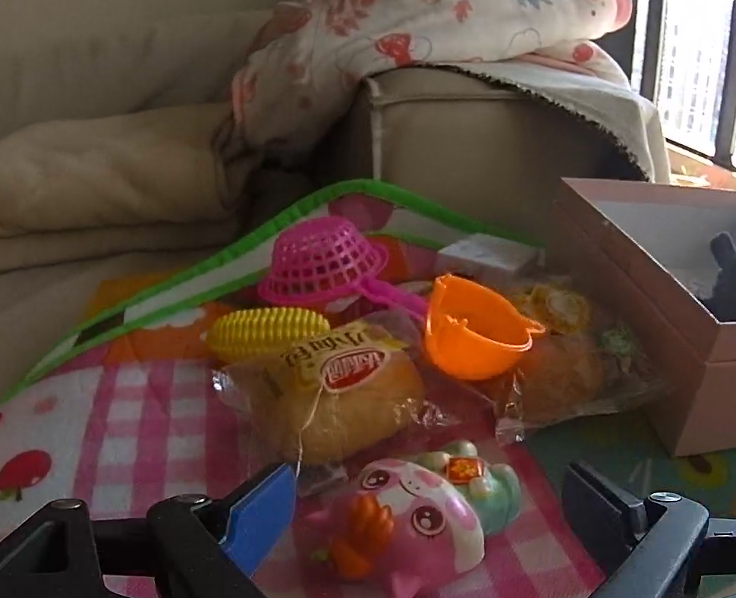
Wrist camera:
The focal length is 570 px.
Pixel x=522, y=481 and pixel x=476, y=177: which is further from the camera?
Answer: Pixel x=476, y=177.
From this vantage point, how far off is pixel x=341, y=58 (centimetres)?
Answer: Around 44.5 cm.
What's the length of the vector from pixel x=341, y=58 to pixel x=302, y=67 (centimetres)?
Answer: Around 3.7 cm.
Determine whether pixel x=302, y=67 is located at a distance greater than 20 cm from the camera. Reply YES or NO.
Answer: YES.
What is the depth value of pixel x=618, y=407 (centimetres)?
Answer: Around 21.7 cm.
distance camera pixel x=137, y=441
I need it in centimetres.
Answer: Around 22.6 cm.
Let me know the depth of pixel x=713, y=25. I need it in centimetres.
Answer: Around 221.3 cm.
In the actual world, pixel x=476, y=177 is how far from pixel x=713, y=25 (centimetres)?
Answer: Around 274.9 cm.
